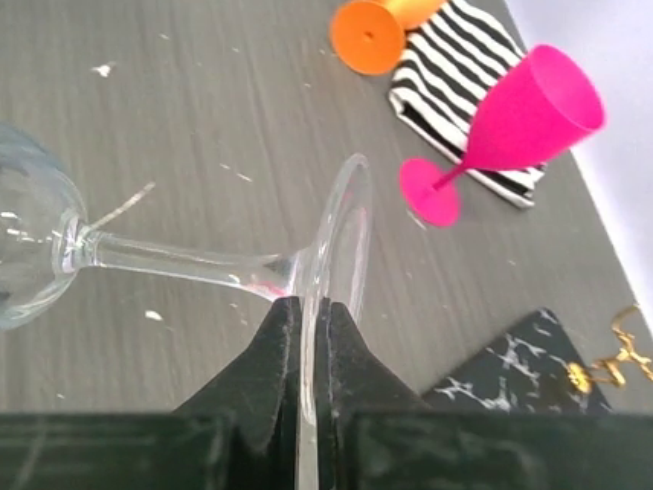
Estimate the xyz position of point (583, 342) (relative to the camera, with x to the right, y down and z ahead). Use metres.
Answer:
(0.262, 0.099, 0.613)

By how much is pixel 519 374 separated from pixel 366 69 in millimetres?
320

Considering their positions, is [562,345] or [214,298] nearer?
[214,298]

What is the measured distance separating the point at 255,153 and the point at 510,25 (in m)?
0.559

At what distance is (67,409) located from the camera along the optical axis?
323mm

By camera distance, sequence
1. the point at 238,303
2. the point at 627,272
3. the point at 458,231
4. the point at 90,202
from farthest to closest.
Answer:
the point at 627,272
the point at 458,231
the point at 238,303
the point at 90,202

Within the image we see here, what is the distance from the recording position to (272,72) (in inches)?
20.92

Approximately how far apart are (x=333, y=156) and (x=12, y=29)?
0.263m

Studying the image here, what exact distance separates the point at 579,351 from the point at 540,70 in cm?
28.5

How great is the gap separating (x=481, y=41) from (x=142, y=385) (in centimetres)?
61.6

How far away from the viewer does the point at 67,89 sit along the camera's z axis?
40.9 centimetres

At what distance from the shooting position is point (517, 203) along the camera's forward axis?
645 millimetres

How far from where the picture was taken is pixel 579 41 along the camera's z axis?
2.647 ft

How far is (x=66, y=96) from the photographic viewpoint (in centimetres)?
40.6

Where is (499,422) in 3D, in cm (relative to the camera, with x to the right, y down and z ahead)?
(1.0, 1.0, 3.4)

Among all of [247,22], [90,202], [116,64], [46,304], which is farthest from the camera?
[247,22]

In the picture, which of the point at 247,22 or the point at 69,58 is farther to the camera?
the point at 247,22

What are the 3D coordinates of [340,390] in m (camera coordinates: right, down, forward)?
(0.002, 0.021, 0.087)

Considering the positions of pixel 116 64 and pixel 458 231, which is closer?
pixel 116 64

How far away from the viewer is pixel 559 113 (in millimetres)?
435

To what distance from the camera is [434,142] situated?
614 mm

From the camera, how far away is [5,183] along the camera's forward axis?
0.539 ft

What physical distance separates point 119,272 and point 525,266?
1.348ft
